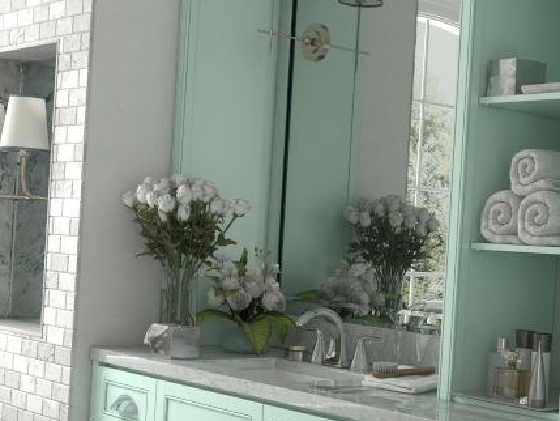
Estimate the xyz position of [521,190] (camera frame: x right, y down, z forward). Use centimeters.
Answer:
(66, -6, 313)

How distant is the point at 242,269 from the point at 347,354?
56cm

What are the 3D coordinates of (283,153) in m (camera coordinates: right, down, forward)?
(0.02, -0.22, 4.64)

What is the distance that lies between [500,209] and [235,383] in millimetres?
995

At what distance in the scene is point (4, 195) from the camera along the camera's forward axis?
485cm

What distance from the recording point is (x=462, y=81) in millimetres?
3269

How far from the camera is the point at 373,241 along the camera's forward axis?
4188 mm

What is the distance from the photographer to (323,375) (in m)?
4.00

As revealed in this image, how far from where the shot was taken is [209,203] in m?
4.17

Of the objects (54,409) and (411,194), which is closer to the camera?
(411,194)

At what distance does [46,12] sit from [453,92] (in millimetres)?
1640

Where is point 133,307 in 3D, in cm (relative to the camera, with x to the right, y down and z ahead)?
(-54, 36, 440)

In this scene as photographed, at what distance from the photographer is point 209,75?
4.51 m

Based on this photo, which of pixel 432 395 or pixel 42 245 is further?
pixel 42 245

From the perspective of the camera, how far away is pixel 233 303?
4.23 metres

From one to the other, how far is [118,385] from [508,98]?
1.78m

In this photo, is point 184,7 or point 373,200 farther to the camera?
point 184,7

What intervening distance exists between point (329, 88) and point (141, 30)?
722 mm

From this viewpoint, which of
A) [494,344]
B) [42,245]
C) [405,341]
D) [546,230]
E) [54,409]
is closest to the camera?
[546,230]

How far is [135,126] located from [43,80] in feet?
2.49

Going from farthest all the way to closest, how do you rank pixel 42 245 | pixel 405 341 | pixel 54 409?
pixel 42 245, pixel 54 409, pixel 405 341

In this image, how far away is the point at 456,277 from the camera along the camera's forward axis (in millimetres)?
3238

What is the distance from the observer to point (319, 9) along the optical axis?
4530 mm
